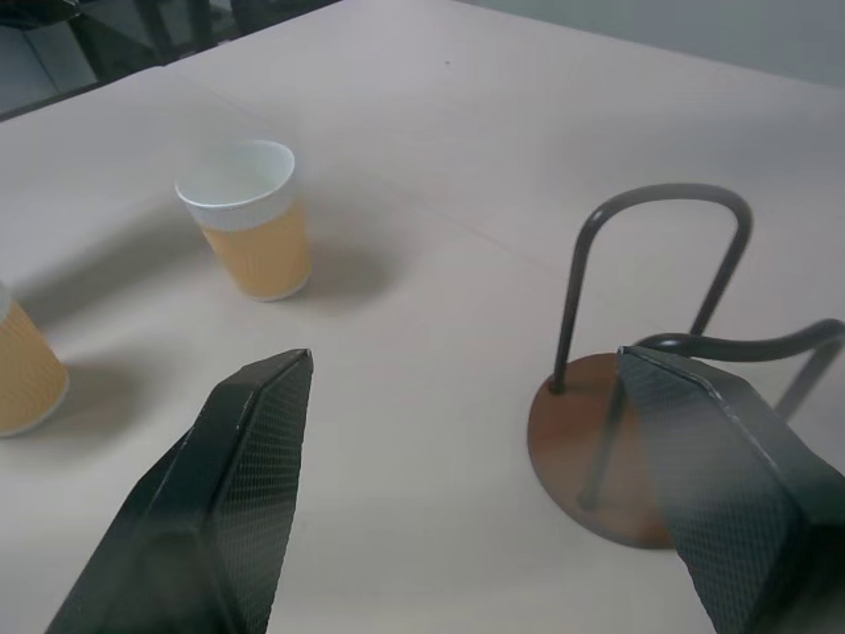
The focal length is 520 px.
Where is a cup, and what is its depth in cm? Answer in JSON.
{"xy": [259, 181], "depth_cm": 32.6}
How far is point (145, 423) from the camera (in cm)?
29.7
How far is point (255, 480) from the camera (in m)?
0.070
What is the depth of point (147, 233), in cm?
42.0
